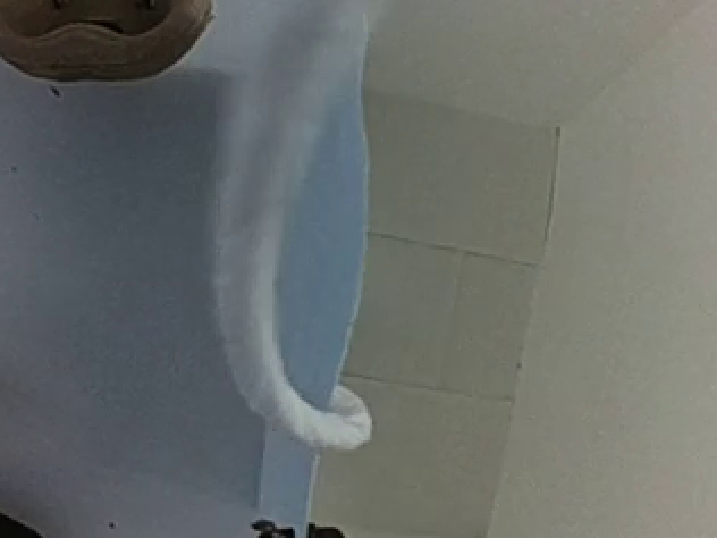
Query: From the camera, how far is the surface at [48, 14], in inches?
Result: Its depth is about 12.7in.
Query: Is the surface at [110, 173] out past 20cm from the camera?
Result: Yes.
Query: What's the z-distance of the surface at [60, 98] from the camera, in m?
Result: It's about 0.355m away.
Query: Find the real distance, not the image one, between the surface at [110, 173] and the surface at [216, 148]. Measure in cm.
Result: I get 5.3cm.
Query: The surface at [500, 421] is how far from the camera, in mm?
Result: 362mm from the camera.
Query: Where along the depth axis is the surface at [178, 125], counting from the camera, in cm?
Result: It's 36.0cm away.
